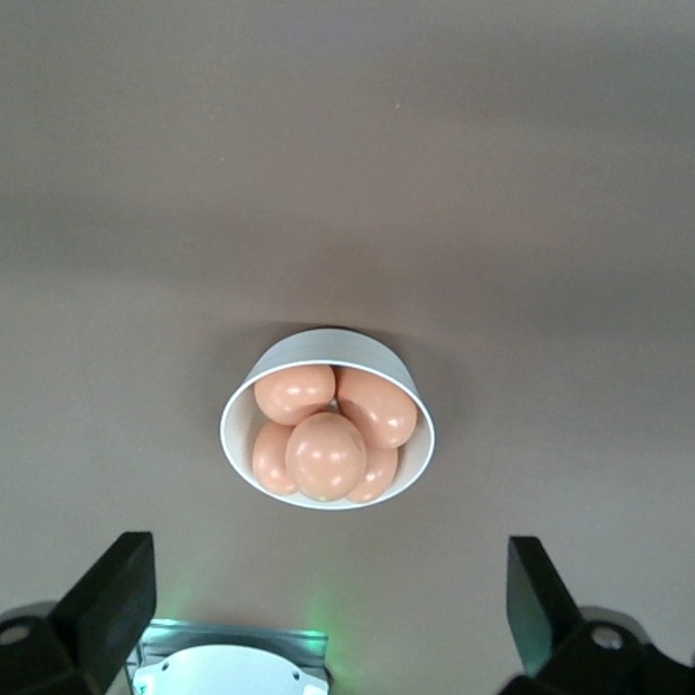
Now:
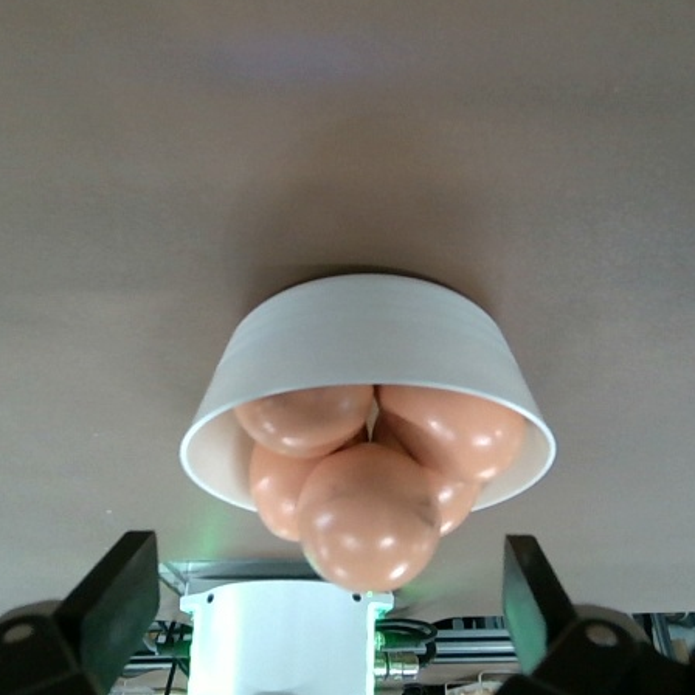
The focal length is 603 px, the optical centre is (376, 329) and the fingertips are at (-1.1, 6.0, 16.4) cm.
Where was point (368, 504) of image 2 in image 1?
[328, 432]
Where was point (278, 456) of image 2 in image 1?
[276, 426]
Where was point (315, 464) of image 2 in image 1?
[298, 423]
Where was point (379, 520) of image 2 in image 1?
[334, 442]
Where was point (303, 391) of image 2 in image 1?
[299, 368]
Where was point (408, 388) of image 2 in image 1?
[356, 380]
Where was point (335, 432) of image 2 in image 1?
[313, 399]
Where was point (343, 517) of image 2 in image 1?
[314, 440]
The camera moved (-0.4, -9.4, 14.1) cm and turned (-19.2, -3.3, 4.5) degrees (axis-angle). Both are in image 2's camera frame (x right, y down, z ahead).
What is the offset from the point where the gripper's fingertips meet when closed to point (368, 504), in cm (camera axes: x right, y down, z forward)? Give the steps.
Same point in image 1: (328, 432)
Lens distortion: small
With the camera's turn undone = (328, 432) rotated by (19.2, 3.3, -4.5) degrees = (363, 230)
Disparity in y = 230 − 504 = -274 px
Pixels from centre = 230 − 329 = -99 px
Depth = (focal length × move down − pixels from centre × move ahead) / disparity = (603 × (-9.4) − (-99) × 14.1) / (-274) = (-5668.2 − (-1395.9)) / (-274) = -4272.3 / (-274) = 15.6 cm
Right of the camera = (x − centre x) × depth / focal length = (368 − 376) × 15.6 / 603 = -0.2 cm
Down from the camera = (y − centre y) × depth / focal length = (504 − 329) × 15.6 / 603 = 4.5 cm
From the fingertips = (right, down, depth) − fingertips = (-0.2, 4.5, 15.6) − (-1.1, 6.0, 16.4) = (0.9, -1.5, -0.8) cm
Between the fingers? maybe
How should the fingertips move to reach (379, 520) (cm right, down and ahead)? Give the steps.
Same point in image 1: (334, 442)
Lens distortion: small
With the camera's turn undone = (334, 442) rotated by (19.2, 3.3, -4.5) degrees = (370, 240)
Disparity in y = 240 − 520 = -280 px
Pixels from centre = 240 − 329 = -89 px
Depth = (focal length × move down − pixels from centre × move ahead) / disparity = (603 × (-9.4) − (-89) × 14.1) / (-280) = (-5668.2 − (-1254.9)) / (-280) = -4413.3 / (-280) = 15.8 cm
Right of the camera = (x − centre x) × depth / focal length = (379 − 376) × 15.8 / 603 = 0.1 cm
Down from the camera = (y − centre y) × depth / focal length = (520 − 329) × 15.8 / 603 = 5.0 cm
From the fingertips = (right, down, depth) − fingertips = (0.1, 5.0, 15.8) − (-1.1, 6.0, 16.4) = (1.2, -1.0, -0.6) cm
Between the fingers? yes
